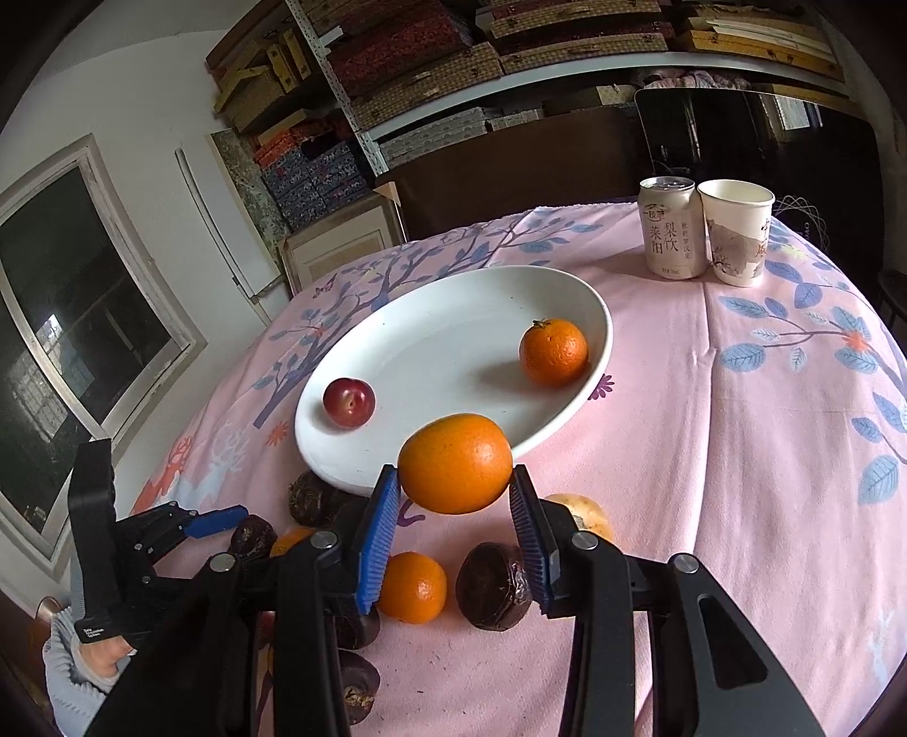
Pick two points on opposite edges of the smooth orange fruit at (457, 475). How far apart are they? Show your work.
Real span ≈ 3.3 cm
Opposite edges: (443, 418), (467, 512)
Apparent span = sqrt((467 - 443)^2 + (512 - 418)^2) = 97 px
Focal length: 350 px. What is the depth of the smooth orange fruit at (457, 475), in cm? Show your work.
Depth = focal length * real span / apparent span = 350 * 3.3 / 97 = 11.9 cm
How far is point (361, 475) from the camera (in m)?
0.22
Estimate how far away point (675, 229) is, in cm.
23.8
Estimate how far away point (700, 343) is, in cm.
20.8
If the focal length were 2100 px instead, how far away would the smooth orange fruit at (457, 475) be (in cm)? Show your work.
Depth = focal length * real span / apparent span = 2100 * 3.3 / 97 = 71.4 cm
